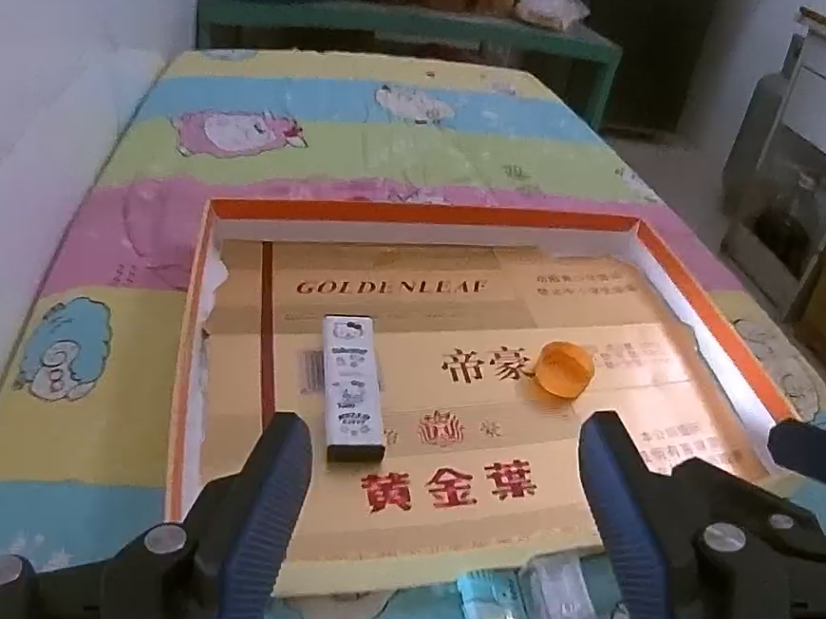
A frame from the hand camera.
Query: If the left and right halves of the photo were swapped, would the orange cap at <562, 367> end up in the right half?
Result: No.
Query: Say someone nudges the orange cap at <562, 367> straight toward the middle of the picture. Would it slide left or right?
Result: Left.
